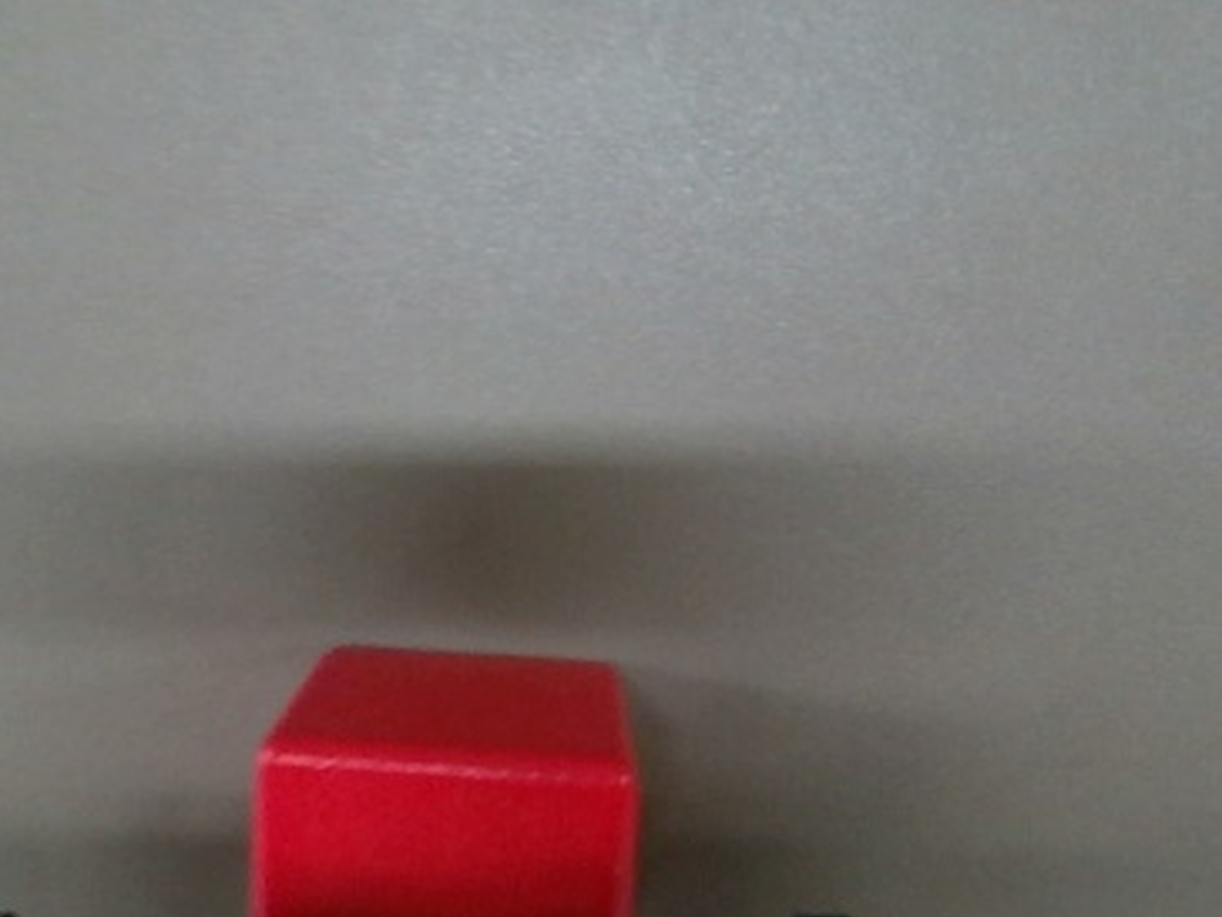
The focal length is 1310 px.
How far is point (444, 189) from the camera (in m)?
0.20
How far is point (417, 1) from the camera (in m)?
0.20
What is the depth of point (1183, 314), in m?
0.20
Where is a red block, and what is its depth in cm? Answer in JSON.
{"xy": [448, 794], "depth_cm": 16.6}
